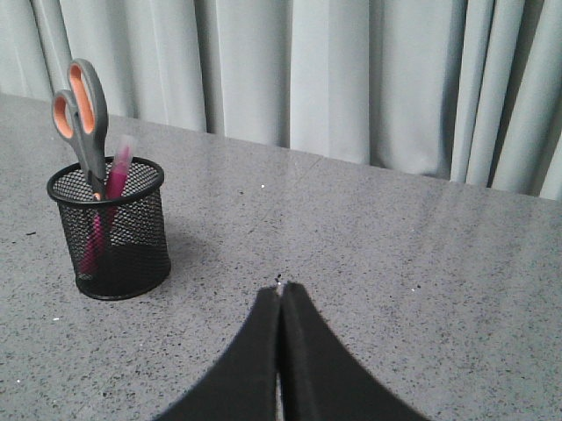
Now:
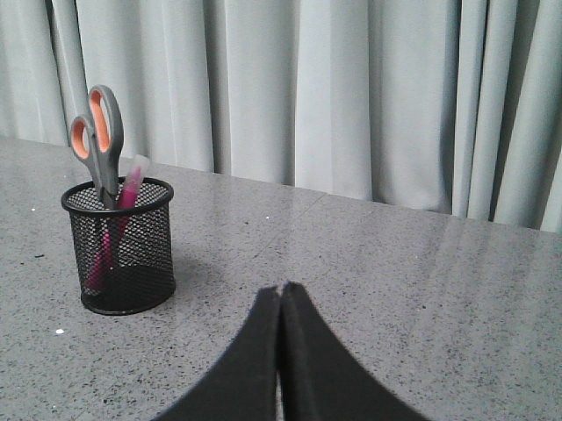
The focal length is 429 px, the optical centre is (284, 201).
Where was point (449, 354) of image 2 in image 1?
[442, 339]
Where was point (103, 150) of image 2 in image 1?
[87, 131]
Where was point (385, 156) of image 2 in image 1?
[384, 118]
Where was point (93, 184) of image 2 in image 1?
[80, 166]
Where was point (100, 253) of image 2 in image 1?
[91, 240]
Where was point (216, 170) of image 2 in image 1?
[209, 128]
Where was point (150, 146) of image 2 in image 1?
[139, 104]
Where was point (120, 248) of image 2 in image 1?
[111, 236]
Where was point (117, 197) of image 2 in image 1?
[105, 179]
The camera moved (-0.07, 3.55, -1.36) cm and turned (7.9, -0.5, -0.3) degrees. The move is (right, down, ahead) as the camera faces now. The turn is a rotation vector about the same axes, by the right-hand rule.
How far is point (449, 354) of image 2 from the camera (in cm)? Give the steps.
Same point in image 1: (442, 339)
Lens distortion: small
With the camera's turn undone = (442, 339) rotated by (-7.9, 0.5, 0.3) degrees = (454, 409)
Shift in y = 409 - 354 = 55 px
Pixels from centre = 409 - 201 = 208 px
Depth = (focal length * move down - pixels from centre * move ahead) / shift = (429 * 3.55 - 208 * (-1.36)) / 55 = (1522.95 - (-282.88)) / 55 = 1805.83 / 55 = 32.8 cm
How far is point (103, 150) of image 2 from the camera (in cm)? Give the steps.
Same point in image 1: (87, 131)
Lens distortion: small
With the camera's turn undone = (87, 131) rotated by (-7.9, 0.5, 0.3) degrees = (94, 190)
Shift in y = 190 - 150 = 40 px
Pixels from centre = 190 - 201 = -11 px
Depth = (focal length * move down - pixels from centre * move ahead) / shift = (429 * 3.55 - (-11) * (-1.36)) / 40 = (1522.95 - 14.96) / 40 = 1507.99 / 40 = 37.7 cm
